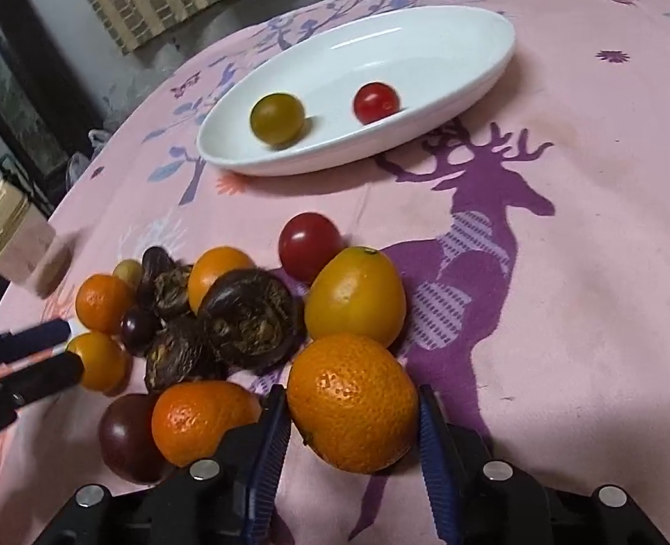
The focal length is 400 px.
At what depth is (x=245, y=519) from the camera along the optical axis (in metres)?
0.064

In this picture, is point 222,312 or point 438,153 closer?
point 222,312

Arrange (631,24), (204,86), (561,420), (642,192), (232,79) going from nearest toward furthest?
(561,420), (642,192), (631,24), (232,79), (204,86)

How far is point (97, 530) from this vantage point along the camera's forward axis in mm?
52

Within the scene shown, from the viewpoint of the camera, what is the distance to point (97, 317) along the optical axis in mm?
201

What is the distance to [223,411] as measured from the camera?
12.4cm

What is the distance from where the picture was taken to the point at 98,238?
0.339 m

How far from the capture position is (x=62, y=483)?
0.174 m

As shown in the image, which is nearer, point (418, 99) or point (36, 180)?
point (418, 99)

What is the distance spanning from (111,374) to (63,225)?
0.351 m

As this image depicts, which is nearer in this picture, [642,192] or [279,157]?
[642,192]

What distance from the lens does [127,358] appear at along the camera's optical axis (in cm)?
21.3

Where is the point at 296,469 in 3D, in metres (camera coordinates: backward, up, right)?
(-0.132, -0.072, -0.015)

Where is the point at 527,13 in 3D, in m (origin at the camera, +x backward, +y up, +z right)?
(-0.293, 0.259, 0.184)

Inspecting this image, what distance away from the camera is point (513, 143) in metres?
0.187

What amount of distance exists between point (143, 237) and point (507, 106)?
0.284m

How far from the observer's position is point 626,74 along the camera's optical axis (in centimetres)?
18.5

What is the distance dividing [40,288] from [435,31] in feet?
1.513

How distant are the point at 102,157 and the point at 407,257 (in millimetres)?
547

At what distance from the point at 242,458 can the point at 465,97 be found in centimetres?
19.5

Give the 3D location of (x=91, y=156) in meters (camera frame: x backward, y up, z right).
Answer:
(-1.334, 0.481, -0.990)

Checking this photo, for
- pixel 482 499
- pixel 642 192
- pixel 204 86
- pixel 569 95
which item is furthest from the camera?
pixel 204 86

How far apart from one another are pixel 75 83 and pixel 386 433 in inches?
71.02
